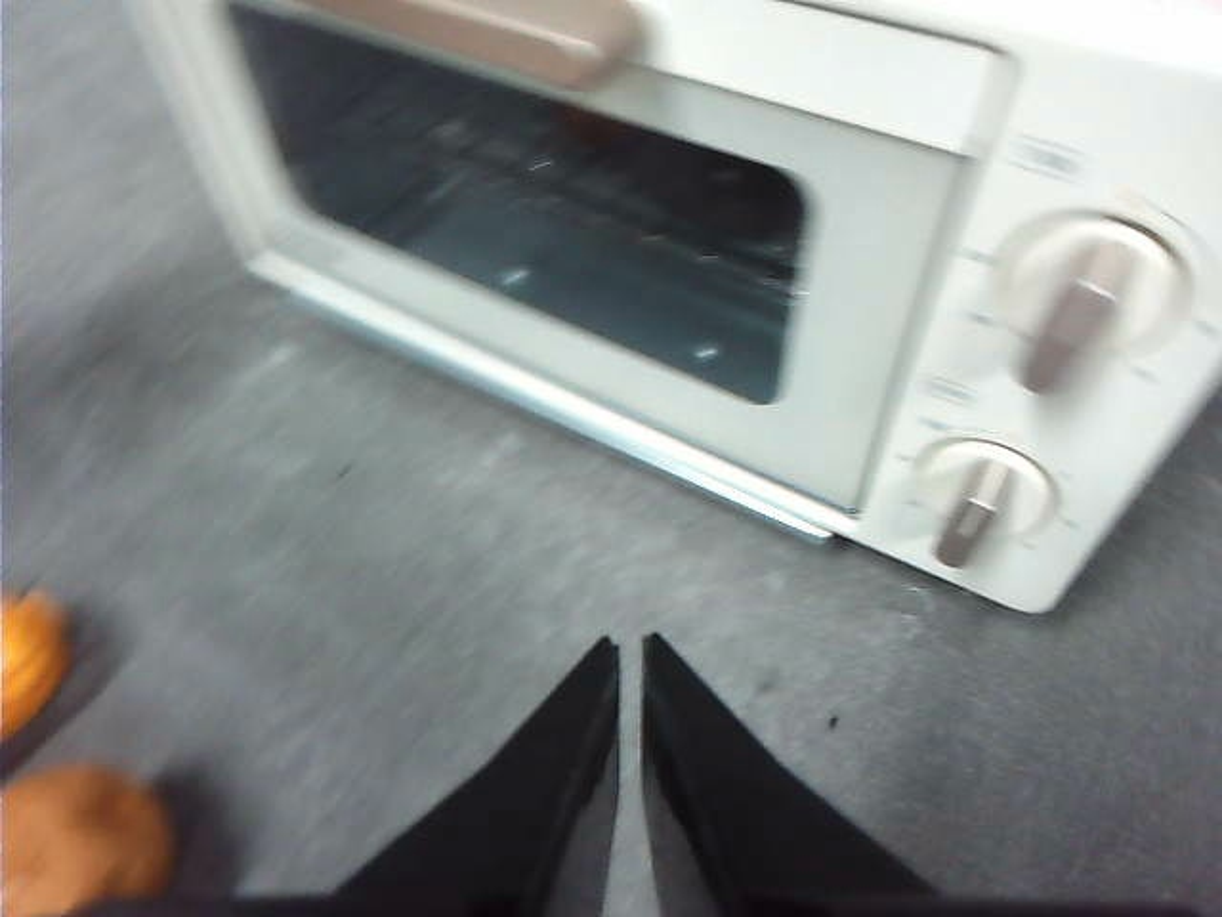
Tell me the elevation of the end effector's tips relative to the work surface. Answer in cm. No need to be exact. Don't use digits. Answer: seventeen centimetres
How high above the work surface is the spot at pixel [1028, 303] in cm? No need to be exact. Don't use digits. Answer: fifteen centimetres
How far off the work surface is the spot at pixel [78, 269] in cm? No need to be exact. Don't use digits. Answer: zero centimetres
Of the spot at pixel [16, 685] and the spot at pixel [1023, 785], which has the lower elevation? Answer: the spot at pixel [1023, 785]
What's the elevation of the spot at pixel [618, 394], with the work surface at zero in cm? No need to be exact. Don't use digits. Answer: four centimetres
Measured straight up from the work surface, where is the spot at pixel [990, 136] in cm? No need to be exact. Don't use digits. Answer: eighteen centimetres
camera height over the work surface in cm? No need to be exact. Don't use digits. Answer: twenty-eight centimetres
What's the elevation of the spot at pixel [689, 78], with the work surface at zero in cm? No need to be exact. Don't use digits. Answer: eighteen centimetres
